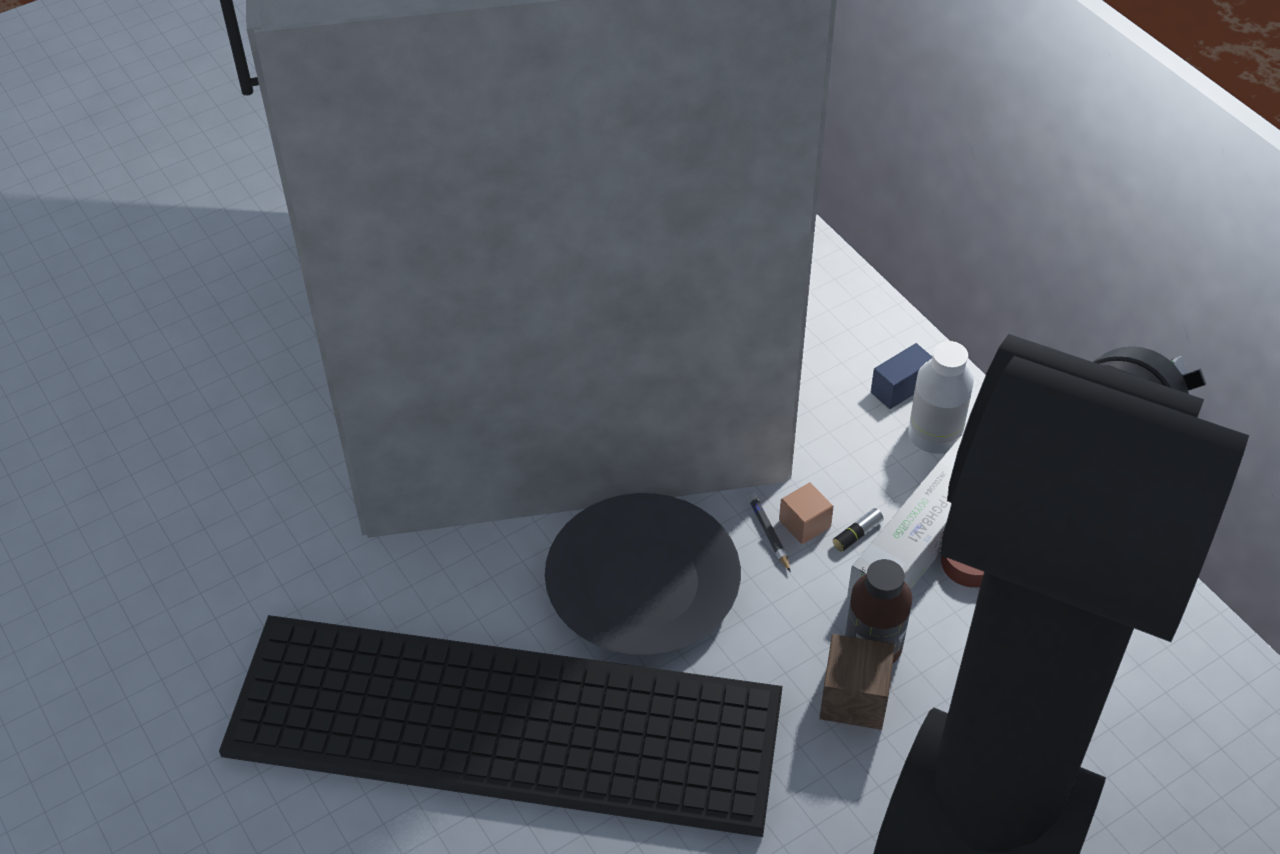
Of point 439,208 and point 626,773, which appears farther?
point 626,773

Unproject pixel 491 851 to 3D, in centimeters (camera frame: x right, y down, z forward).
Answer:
(-11.4, 32.5, 130.8)

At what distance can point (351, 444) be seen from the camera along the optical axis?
1.400 m

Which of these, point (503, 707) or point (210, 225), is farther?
point (210, 225)

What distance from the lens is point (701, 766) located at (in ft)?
4.387

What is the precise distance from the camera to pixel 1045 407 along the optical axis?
81.9 cm

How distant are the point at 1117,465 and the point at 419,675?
0.741 m

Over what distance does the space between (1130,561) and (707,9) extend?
0.505 metres

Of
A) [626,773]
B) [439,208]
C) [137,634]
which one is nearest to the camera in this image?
[439,208]

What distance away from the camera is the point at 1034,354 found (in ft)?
3.272

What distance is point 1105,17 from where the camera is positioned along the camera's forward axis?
1667 mm

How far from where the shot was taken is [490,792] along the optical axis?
4.361 ft

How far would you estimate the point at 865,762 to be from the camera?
1.354 metres

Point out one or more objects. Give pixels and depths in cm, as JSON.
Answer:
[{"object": "cube", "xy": [857, 681], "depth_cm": 134.2}, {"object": "keyboard", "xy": [509, 724], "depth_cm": 135.9}]

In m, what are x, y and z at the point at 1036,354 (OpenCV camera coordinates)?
(0.232, -0.042, 0.998)

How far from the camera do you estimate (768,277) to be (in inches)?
52.26

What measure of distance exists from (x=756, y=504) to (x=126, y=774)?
57.2 cm

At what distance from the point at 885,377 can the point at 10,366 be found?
2.722ft
